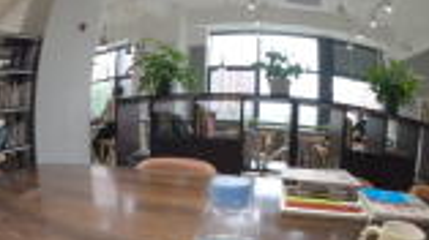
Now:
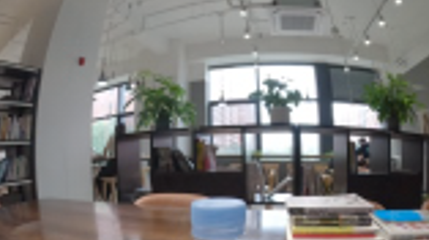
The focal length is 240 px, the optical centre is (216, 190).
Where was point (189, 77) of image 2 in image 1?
[190, 42]
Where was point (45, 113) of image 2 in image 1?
[45, 79]
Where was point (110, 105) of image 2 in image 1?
[108, 67]
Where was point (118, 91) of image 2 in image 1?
[117, 54]
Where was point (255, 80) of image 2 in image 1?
[256, 49]
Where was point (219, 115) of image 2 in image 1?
[219, 80]
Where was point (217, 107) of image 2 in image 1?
[216, 72]
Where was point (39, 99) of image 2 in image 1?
[39, 66]
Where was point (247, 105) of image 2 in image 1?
[247, 72]
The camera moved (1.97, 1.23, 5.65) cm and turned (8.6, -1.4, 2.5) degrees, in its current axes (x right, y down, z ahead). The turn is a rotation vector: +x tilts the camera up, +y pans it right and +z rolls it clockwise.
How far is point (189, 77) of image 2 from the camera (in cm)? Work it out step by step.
Match in image 1: (190, 42)
Lens distortion: too large to triangulate
Depth by eye ≈ 616.5 cm
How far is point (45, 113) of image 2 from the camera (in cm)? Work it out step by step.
Match in image 1: (45, 79)
Lens distortion: too large to triangulate
Depth by eye ≈ 214.0 cm
